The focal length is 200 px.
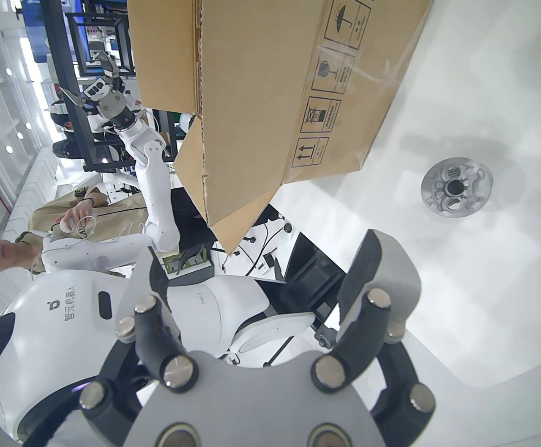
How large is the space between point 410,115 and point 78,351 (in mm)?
594

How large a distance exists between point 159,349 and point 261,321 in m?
0.61

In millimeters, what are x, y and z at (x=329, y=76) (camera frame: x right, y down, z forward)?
(66, -135, 174)

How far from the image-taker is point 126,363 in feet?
0.25

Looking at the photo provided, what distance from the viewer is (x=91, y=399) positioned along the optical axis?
6.5 cm

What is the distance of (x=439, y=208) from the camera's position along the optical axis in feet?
0.63

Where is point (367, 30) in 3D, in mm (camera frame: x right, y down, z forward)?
(100, -177, 164)

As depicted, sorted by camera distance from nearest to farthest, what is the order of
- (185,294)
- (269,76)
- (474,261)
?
(269,76) → (474,261) → (185,294)

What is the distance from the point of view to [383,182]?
0.29 metres

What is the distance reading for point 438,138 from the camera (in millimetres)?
219

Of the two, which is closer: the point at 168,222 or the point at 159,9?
the point at 159,9

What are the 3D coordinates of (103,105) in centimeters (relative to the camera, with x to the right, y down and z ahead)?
(-37.5, -29.5, 47.6)

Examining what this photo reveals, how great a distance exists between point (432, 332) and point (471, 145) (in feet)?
0.83

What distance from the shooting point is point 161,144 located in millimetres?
609

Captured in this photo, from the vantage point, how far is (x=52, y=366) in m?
0.29

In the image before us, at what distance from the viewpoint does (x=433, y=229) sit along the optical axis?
0.25 m

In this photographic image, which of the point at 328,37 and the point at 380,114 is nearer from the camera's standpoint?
the point at 328,37

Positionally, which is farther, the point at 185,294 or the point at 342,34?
the point at 185,294

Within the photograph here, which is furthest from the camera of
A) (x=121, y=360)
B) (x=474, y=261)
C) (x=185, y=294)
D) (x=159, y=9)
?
(x=185, y=294)

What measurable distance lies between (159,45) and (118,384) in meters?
0.51

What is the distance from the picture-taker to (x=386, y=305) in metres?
0.07

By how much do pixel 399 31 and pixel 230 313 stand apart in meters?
0.61

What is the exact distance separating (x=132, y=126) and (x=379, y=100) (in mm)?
595
